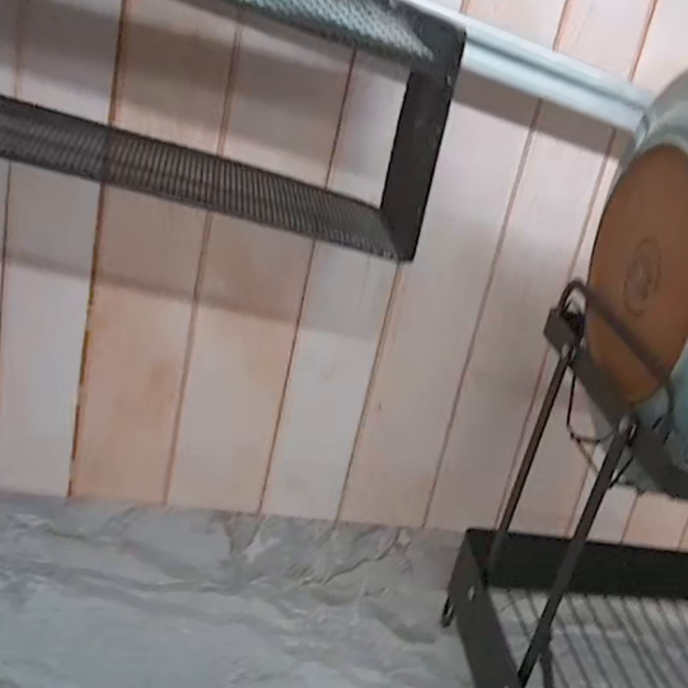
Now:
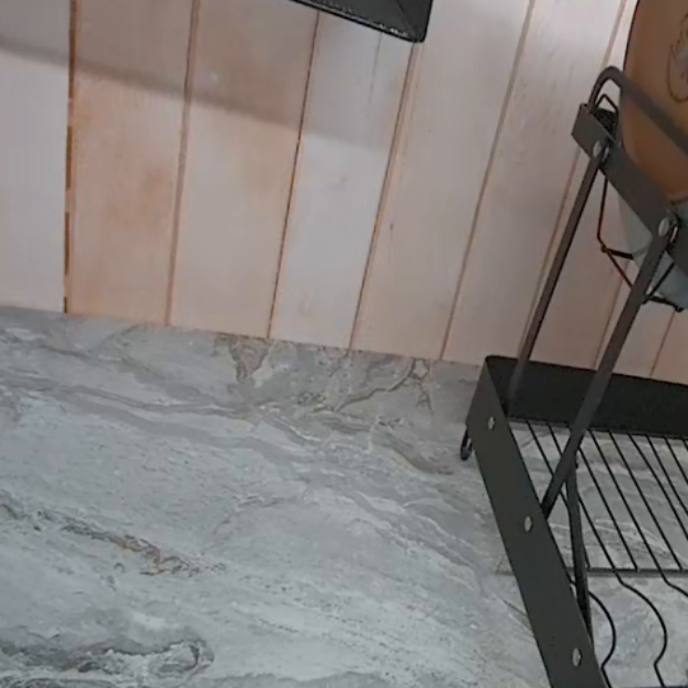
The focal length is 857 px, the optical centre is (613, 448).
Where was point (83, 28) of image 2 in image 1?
[106, 246]
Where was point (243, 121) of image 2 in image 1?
[245, 319]
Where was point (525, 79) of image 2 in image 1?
[503, 274]
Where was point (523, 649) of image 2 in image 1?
out of view
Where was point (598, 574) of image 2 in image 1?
out of view
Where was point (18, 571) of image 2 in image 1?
out of view
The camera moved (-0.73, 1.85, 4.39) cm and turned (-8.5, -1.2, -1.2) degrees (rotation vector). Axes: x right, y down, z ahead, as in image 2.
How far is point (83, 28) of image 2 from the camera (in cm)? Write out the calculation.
Same point in image 1: (106, 246)
Lens distortion: small, but non-square pixels can throw off triangulation
Depth ~ 53.1 cm
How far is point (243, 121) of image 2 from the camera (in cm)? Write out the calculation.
Same point in image 1: (245, 319)
Lens distortion: small, but non-square pixels can throw off triangulation
Depth ~ 59.2 cm
